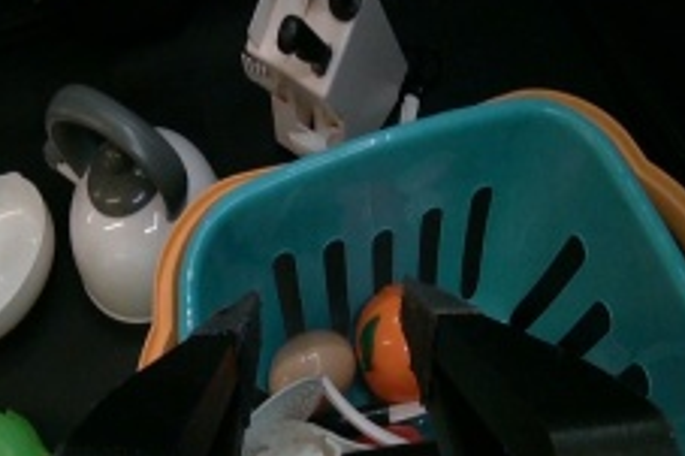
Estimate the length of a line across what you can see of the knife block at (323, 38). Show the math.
True size ≈ 10.4 cm
Endpoints: (249, 72), (384, 12)
Size in pixels = √((384 − 249)² + (72 − 12)²) = 148 px
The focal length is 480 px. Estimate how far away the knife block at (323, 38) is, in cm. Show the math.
Distance from the camera = focal length × true size / size in pixels = 480 × 10.4 / 148 = 33.7 cm
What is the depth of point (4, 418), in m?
0.30
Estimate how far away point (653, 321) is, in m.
0.22
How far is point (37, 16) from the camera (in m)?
0.53
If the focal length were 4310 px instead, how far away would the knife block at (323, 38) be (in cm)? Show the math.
Distance from the camera = focal length × true size / size in pixels = 4310 × 10.4 / 148 = 302.9 cm
